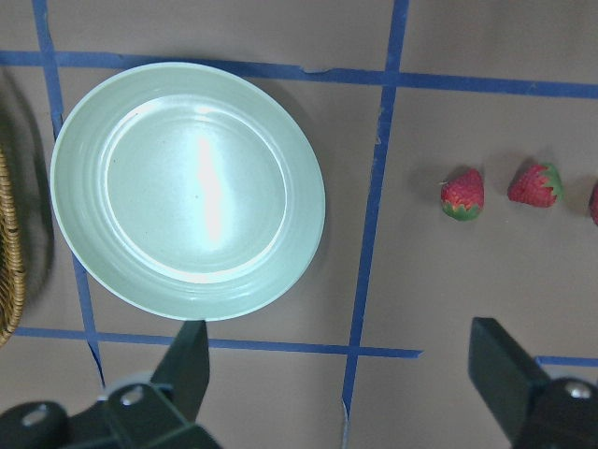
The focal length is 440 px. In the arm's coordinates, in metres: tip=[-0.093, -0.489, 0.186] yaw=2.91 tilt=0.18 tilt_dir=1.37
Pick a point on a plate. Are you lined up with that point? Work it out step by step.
Plate: at (188, 186)
Where the gripper would land: (325, 190)
Gap right in the picture ≈ -0.104 m
Gap up in the picture ≈ -0.001 m
Picture right, in the arm's axes = (cos(yaw), sin(yaw)) = (cos(2.91), sin(2.91)) = (-0.973, 0.230)
Picture up, in the arm's axes = (-sin(yaw), cos(yaw)) = (-0.230, -0.973)
Move = gap right × picture right + gap up × picture up = -0.104 × (-0.973, 0.230) + (-0.001) × (-0.230, -0.973) = (0.101, -0.023) m
Target = tip + move = (-0.093, -0.489) + (0.101, -0.023) = (0.008, -0.512) m
Length of the move = √(0.101² + (-0.023)²) = 0.104 m
Lined up (within 0.02 m)? 0.104 ≥ 0.02, so no
